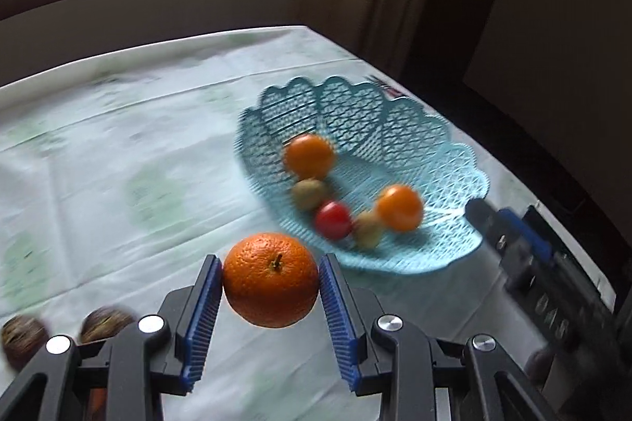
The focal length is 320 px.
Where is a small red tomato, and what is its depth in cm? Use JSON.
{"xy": [332, 221], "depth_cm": 22.6}
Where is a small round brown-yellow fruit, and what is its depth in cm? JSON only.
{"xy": [310, 193], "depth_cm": 23.8}
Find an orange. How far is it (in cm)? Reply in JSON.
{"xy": [269, 273], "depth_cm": 11.1}
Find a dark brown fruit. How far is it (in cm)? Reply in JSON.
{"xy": [23, 334], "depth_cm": 13.3}
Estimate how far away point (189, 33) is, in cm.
70.4
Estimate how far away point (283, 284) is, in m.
0.109
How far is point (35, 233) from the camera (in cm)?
20.3
